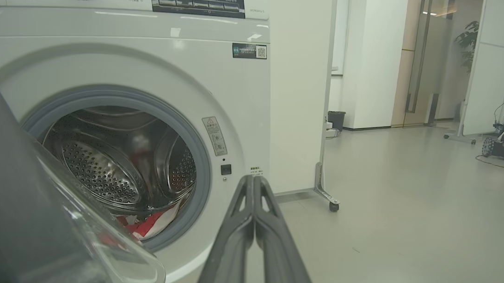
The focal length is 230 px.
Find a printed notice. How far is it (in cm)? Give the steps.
Position in the image: (210, 123)
Edge pixels: (208, 117), (222, 154)
Span in pixels = √((222 − 208)² + (154 − 117)²) = 40 px
True span ≈ 7.5 cm
Depth = focal length × true span ÷ span in pixels = 230 × 7.5 ÷ 40 = 43.1 cm
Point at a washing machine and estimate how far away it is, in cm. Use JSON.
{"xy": [113, 57], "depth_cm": 30.4}
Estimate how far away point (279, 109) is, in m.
1.097
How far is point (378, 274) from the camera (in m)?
0.766
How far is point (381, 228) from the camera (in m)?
1.025
